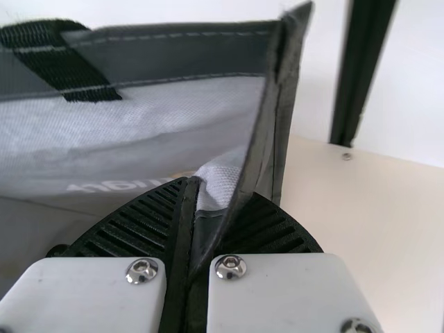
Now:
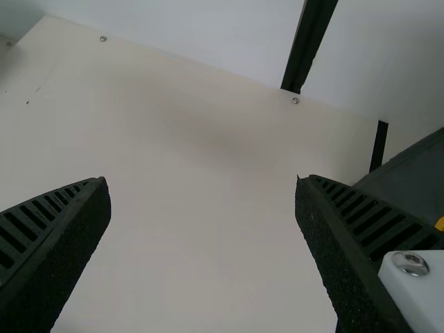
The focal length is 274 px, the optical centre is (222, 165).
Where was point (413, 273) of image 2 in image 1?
on the gripper
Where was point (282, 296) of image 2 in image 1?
out of view
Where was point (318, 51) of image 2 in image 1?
[364, 108]
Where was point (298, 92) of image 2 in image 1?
[350, 146]
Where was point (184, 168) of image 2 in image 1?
hidden
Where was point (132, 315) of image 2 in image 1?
out of view
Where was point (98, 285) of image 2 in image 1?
out of view
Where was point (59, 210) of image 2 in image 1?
on the gripper
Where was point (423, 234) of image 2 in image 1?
on the gripper
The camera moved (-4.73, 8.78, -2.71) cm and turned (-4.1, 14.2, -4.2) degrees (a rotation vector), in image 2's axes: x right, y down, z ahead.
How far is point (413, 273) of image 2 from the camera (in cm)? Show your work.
Match in image 1: it moves with the camera, so can't triangulate
Depth by eye ≈ 5.7 cm
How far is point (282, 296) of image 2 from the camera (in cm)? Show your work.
Match in image 1: out of view, so can't triangulate
Depth by eye ≈ 38.4 cm
